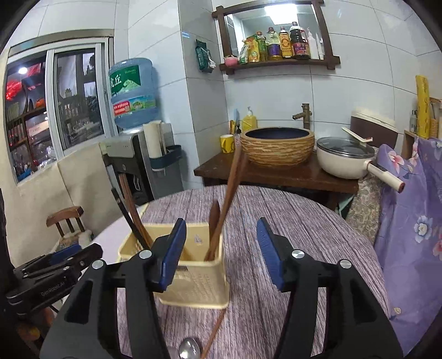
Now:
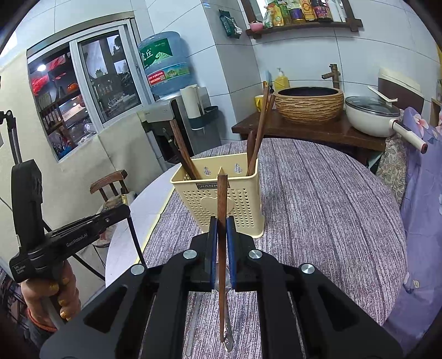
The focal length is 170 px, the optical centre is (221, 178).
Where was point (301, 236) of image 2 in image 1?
[272, 305]
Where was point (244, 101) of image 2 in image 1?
[209, 141]
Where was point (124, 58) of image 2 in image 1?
[94, 80]
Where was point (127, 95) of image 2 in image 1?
[91, 123]
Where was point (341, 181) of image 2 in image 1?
[313, 236]
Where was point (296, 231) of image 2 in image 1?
[265, 299]
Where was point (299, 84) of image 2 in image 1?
[267, 125]
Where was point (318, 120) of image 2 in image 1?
[287, 164]
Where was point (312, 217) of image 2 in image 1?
hidden
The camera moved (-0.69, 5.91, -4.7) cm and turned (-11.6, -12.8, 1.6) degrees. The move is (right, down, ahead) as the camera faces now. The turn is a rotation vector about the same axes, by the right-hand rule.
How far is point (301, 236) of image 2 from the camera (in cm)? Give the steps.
In image 1: (272, 305)
Lens distortion: too large to triangulate
Depth by eye ≈ 28.7 cm
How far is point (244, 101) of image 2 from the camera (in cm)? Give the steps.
In image 1: (209, 141)
Lens distortion: too large to triangulate
Depth by eye ≈ 96.0 cm
